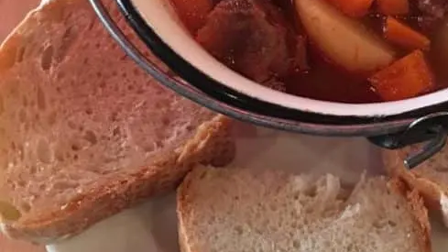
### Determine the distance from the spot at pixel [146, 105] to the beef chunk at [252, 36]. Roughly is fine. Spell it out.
six centimetres

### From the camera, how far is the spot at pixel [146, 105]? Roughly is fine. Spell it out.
forty-eight centimetres

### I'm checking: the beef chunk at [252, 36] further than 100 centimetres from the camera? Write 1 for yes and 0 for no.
0

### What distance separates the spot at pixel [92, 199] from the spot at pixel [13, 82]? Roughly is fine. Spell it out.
seven centimetres

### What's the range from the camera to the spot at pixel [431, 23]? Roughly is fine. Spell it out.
forty-six centimetres

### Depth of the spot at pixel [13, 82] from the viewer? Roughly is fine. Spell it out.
forty-eight centimetres

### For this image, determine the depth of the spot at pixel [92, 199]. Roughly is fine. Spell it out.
forty-four centimetres

